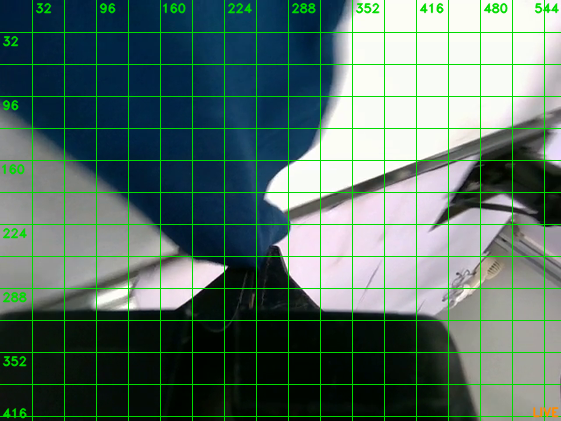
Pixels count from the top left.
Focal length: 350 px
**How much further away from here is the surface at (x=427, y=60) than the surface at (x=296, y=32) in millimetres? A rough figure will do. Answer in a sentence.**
Depth difference is 74 millimeters.

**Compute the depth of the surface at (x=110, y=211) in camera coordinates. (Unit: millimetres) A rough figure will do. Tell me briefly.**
About 169 millimeters.

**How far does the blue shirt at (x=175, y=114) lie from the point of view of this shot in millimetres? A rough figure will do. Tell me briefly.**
Around 143 millimeters.

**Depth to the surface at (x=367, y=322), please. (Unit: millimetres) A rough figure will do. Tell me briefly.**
34 millimeters from the camera.

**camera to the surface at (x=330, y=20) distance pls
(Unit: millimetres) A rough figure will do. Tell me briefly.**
Approximately 163 millimeters.

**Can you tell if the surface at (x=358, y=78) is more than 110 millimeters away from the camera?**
Yes

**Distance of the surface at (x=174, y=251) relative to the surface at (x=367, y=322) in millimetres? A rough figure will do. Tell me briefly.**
Around 193 millimeters.

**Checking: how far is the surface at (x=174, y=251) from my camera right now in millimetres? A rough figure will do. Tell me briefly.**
Around 213 millimeters.

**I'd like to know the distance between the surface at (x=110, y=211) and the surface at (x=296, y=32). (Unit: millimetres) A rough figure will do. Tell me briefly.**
Looks like 125 millimeters.

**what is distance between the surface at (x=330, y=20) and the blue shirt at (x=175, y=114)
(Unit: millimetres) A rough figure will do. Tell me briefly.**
Around 87 millimeters, point to point.

